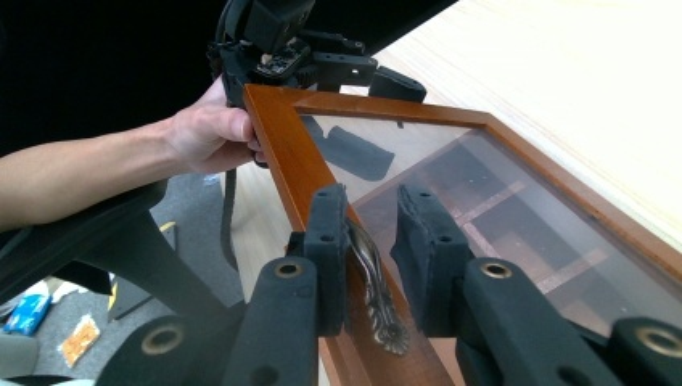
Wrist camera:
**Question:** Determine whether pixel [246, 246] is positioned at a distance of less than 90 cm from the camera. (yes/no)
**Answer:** yes

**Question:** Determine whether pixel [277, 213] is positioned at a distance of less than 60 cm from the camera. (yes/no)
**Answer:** yes

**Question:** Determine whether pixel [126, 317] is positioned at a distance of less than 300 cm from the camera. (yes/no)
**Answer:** yes

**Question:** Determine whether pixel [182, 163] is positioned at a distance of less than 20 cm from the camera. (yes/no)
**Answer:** no

